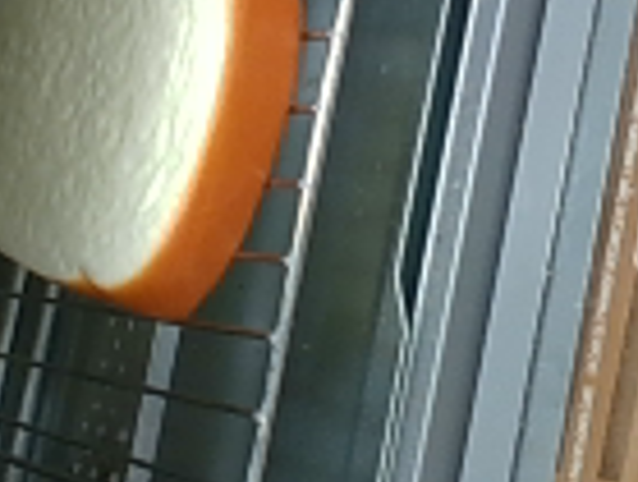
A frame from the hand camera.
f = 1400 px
How far from the camera would you say pixel [332, 410] is (centimeters)?
39.7 centimetres, roughly.

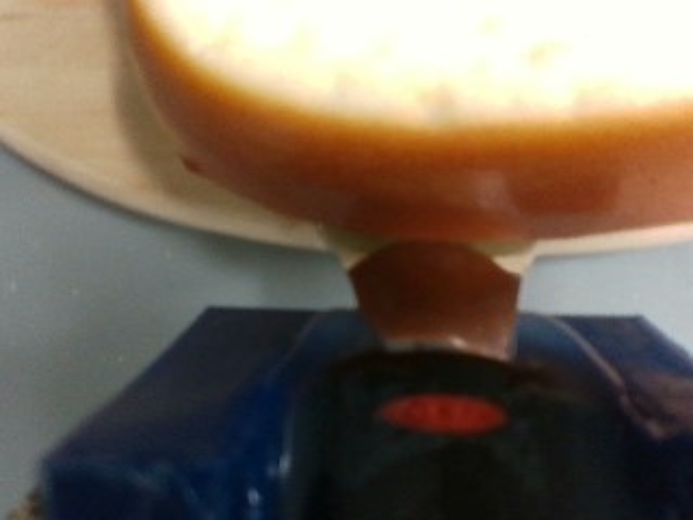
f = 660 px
How far from the camera would you say pixel [59, 382] is (centimeters)?
10.6 centimetres, roughly.

